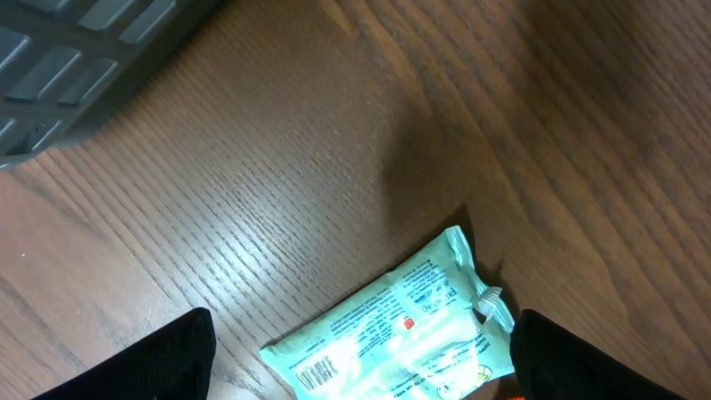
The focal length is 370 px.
The z-distance from the camera to the point at (529,259) is 0.208 meters.
The z-distance from the camera to the point at (35,378) is 0.228 meters.
The z-distance from the camera to the point at (460,148) is 0.203 meters.
The z-distance from the camera to the point at (620,207) is 0.203 meters.
